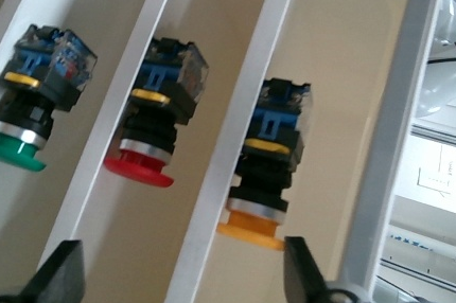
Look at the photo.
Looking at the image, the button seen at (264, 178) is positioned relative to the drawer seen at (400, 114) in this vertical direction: down.
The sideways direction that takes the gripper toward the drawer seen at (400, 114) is right.
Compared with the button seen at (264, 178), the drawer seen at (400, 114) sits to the right in the photo.
